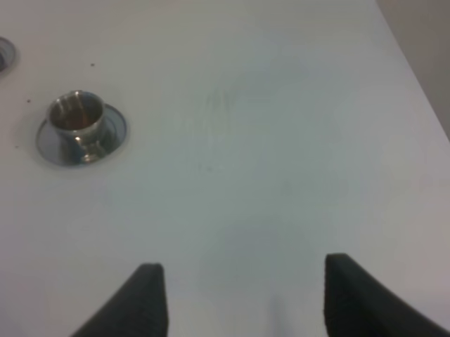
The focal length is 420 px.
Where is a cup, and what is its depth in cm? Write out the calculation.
Pixel: (75, 115)
Edge pixels: (67, 94), (98, 159)
Size in pixels = √((98 - 67)² + (159 - 94)²) = 72 px
Real size ≈ 7.3 cm
Distance = focal length × real size / size in pixels = 420 × 7.3 / 72 = 42.6 cm
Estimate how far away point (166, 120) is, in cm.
49.1
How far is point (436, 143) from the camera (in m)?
0.48
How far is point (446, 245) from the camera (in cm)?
40.7
